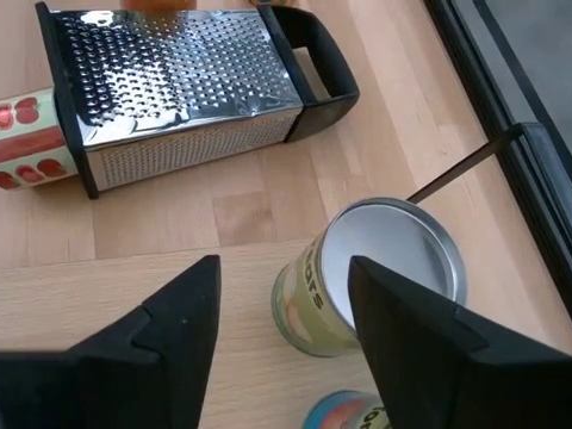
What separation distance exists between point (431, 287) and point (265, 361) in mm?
115

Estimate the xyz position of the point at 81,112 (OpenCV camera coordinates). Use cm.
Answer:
(-13.0, -6.5, 23.4)

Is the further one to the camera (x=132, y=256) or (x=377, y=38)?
(x=377, y=38)

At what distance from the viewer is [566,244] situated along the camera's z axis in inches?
14.40

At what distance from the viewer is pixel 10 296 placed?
8.41 inches

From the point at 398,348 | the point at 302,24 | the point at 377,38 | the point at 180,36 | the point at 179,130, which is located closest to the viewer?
the point at 398,348

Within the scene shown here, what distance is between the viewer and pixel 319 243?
170 millimetres

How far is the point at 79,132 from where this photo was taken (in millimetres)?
230

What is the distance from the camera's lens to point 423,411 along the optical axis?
0.237ft

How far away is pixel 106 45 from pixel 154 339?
0.265 meters

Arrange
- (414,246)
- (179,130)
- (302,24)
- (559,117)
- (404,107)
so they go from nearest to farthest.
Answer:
(414,246) → (179,130) → (302,24) → (404,107) → (559,117)

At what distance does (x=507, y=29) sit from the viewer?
1.873 meters

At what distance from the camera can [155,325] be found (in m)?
0.064

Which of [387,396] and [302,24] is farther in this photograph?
[302,24]

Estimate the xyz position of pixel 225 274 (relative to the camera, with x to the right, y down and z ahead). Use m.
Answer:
(-0.040, 0.039, 0.251)

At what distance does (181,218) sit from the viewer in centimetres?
30.3

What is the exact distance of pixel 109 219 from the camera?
0.288 meters

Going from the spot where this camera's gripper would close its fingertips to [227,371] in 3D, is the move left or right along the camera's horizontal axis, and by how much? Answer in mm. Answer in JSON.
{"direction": "left", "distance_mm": 36}

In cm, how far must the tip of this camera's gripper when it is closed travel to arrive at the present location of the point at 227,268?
14.9

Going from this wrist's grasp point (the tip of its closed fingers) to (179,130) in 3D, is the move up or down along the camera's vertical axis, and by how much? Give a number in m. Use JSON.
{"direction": "up", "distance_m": 0.076}

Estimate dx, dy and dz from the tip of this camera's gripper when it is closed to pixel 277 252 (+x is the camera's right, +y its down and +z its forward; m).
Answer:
(-0.007, 0.008, 0.156)

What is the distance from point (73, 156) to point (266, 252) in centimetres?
14.0

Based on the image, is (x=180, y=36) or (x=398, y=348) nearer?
(x=398, y=348)

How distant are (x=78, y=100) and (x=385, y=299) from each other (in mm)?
234

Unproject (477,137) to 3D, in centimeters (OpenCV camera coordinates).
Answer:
(19.3, -7.8, 41.1)

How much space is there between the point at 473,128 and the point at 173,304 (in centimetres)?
41.7

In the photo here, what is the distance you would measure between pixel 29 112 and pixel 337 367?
255 mm
